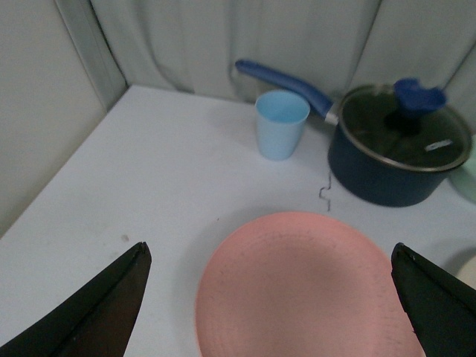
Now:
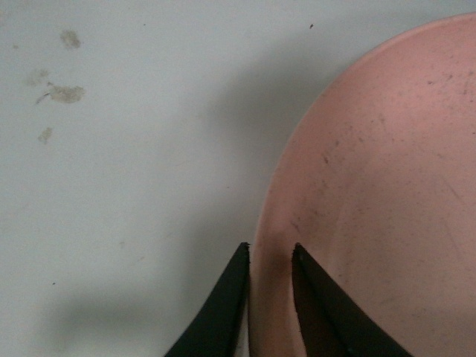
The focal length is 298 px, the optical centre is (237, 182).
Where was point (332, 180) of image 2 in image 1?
[222, 280]
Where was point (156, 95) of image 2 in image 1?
[158, 256]
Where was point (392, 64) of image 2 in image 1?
[236, 238]
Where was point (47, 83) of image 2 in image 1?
[115, 257]
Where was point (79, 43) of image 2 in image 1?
[126, 239]
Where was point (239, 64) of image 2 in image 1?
[189, 239]
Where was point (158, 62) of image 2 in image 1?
[158, 242]
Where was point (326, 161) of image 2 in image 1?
[218, 274]
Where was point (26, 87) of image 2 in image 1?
[107, 259]
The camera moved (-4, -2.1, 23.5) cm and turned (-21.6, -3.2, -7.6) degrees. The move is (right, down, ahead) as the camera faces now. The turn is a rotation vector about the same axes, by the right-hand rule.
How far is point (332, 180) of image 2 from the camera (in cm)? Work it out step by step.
In image 1: (222, 280)
Lens distortion: small
Without the rotation = (222, 280) rotated by (21.6, 3.2, 7.6) degrees = (234, 163)
Parallax in x = 234 - 332 = -98 px
Pixels from centre = 234 - 237 = -3 px
Depth = (focal length * move right - pixels from centre * move ahead) / parallax = (298 * (-4) - (-3) * 23.5) / (-98) = (-1192 - (-70.5)) / (-98) = -1121.5 / (-98) = 11.4 cm
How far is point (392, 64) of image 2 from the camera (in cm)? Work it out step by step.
In image 1: (236, 238)
Lens distortion: small
Without the rotation = (236, 238) rotated by (21.6, 3.2, 7.6) degrees = (253, 125)
Parallax in x = 253 - 392 = -139 px
Pixels from centre = 253 - 237 = 16 px
Depth = (focal length * move right - pixels from centre * move ahead) / parallax = (298 * (-4) - 16 * 23.5) / (-139) = (-1192 - 376) / (-139) = -1568 / (-139) = 11.3 cm
